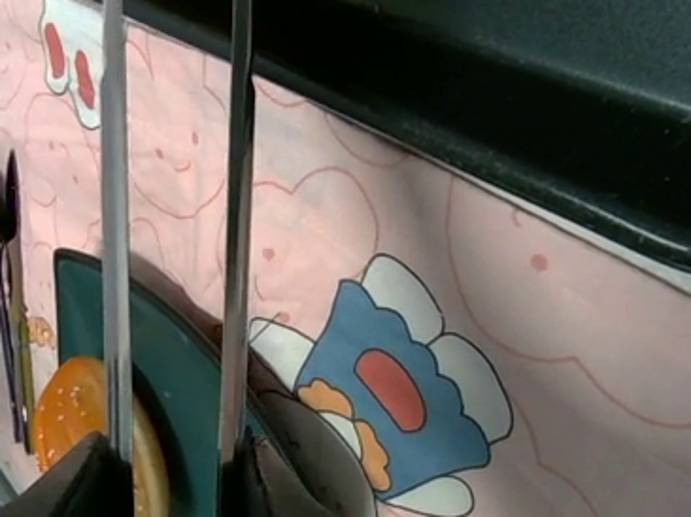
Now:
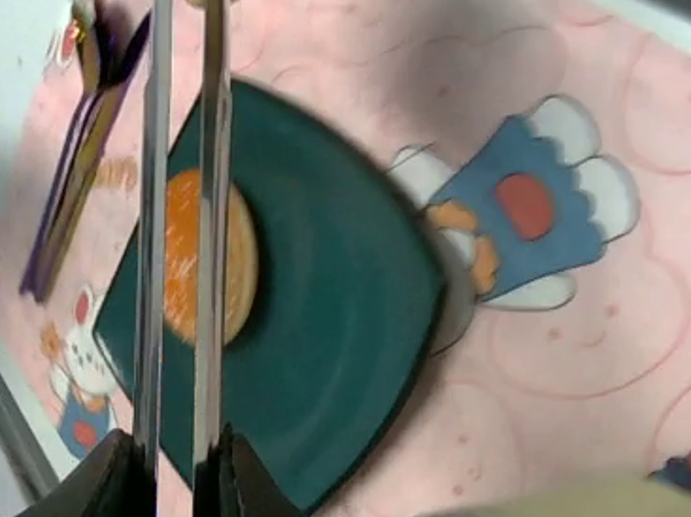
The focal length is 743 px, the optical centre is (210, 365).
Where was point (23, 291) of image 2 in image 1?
[16, 439]
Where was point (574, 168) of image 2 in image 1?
[428, 348]
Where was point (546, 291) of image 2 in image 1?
[444, 497]
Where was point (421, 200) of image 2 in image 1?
[289, 379]
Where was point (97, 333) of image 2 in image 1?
hidden
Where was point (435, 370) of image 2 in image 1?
out of view
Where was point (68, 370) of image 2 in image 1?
out of view
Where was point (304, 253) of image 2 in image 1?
[198, 442]
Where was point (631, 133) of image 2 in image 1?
[476, 305]
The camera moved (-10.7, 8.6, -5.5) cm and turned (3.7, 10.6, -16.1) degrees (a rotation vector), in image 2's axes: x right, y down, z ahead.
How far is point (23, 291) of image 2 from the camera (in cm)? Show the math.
In image 1: (16, 439)
Lens distortion: small
Without the rotation = (16, 439) rotated by (-3.7, -10.6, 16.1) degrees = (-162, 413)
Parallax in x = -162 - 23 = -185 px
Pixels from centre = -162 - 210 = -372 px
Depth = (focal length × move right - pixels from centre × move ahead) / parallax = (743 × (-10.7) - (-372) × (-5.5)) / (-185) = (-7950.1 - 2046) / (-185) = -9996.1 / (-185) = 54.0 cm
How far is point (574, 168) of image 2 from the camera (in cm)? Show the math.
In image 1: (428, 348)
Lens distortion: small
Without the rotation = (428, 348) rotated by (-3.7, -10.6, 16.1) degrees = (277, 436)
Parallax in x = 277 - 574 = -297 px
Pixels from centre = 277 - 210 = 67 px
Depth = (focal length × move right - pixels from centre × move ahead) / parallax = (743 × (-10.7) - 67 × (-5.5)) / (-297) = (-7950.1 - (-368.5)) / (-297) = -7581.6 / (-297) = 25.5 cm
